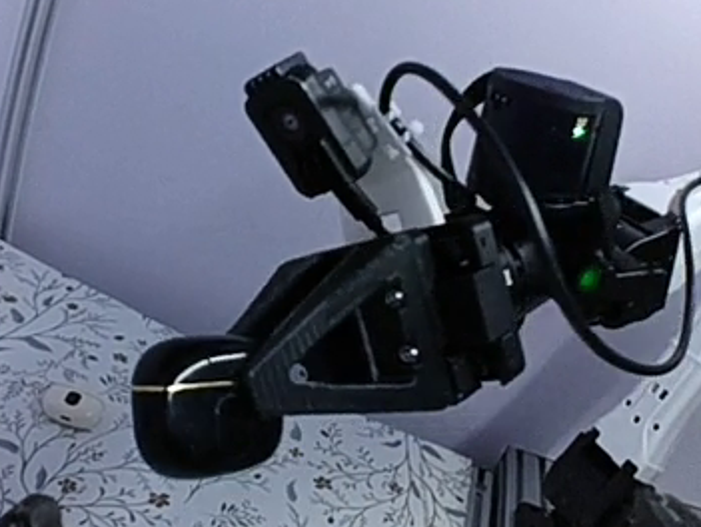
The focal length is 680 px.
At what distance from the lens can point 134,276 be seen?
834 millimetres

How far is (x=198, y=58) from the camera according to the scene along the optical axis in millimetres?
740

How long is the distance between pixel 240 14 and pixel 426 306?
57.4 centimetres

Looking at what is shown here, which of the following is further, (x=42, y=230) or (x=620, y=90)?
(x=42, y=230)

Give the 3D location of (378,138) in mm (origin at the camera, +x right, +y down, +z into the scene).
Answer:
(11, -48, 259)

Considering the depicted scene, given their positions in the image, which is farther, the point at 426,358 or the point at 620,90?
the point at 620,90

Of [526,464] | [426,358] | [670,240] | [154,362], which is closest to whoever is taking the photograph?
[154,362]

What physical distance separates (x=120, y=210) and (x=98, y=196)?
3.6 centimetres

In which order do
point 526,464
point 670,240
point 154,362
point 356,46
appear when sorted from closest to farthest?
point 154,362 → point 670,240 → point 356,46 → point 526,464

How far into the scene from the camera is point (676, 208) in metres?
0.37

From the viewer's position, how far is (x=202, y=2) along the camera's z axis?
72.1 centimetres

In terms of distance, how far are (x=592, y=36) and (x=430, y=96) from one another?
0.18 meters

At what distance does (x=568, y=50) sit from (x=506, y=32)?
6.7 centimetres

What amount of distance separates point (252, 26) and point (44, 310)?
39.4cm

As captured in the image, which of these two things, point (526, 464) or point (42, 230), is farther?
point (42, 230)

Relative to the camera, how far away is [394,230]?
0.27 metres

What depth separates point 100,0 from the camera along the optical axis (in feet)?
2.46

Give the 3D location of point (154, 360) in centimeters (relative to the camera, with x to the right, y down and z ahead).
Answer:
(-5.7, 2.9, 19.4)

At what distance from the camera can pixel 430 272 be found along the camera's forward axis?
24.7 cm

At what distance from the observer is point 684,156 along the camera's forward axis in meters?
0.65

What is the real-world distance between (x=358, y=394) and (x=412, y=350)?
26 mm

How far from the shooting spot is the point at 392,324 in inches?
9.43

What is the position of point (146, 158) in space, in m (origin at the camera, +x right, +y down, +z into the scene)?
(-0.245, -0.124, 0.788)
